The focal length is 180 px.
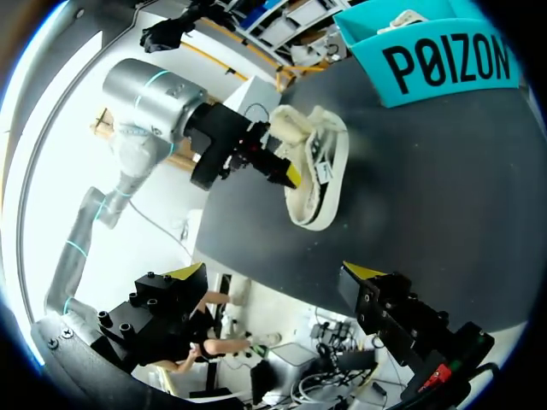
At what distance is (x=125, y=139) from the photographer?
0.200 m

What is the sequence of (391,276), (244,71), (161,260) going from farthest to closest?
(244,71) > (161,260) > (391,276)

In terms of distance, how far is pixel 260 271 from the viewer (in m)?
0.406

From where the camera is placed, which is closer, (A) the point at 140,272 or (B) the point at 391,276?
(B) the point at 391,276

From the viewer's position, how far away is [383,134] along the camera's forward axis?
274mm

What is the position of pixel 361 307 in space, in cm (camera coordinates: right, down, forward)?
(4.6, 5.5, 7.6)

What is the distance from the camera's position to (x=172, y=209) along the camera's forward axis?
1423 millimetres

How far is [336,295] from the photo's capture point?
25.3 centimetres

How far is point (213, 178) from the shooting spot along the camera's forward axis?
217mm

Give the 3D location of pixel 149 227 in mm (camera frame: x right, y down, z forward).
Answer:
(-1065, 212, 1287)

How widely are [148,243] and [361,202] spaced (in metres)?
1.622

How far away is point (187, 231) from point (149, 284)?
1500 mm

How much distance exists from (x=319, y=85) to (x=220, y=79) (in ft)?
5.797

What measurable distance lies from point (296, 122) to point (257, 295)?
1.489 meters

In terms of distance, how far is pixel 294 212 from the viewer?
0.323 m

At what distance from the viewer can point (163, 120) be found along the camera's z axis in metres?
0.188

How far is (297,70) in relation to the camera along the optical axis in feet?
6.416

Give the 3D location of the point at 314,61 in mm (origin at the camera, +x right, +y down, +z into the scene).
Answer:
(540, -1870, 1802)

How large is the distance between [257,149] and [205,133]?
76 millimetres

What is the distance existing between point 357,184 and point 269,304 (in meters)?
1.329

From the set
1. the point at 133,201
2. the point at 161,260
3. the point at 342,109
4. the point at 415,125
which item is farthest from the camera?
the point at 161,260

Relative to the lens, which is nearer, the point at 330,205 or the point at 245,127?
the point at 245,127

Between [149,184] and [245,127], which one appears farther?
[149,184]
